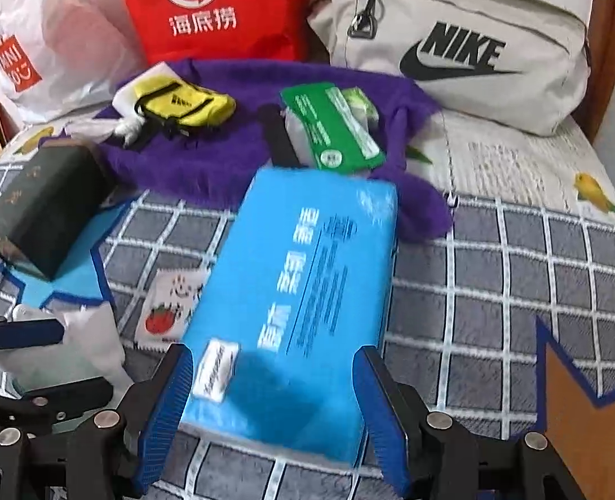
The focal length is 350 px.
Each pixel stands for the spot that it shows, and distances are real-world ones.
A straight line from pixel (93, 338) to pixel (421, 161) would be 299 mm long.
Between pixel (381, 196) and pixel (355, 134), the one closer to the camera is pixel (381, 196).
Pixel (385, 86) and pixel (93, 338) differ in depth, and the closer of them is pixel (93, 338).
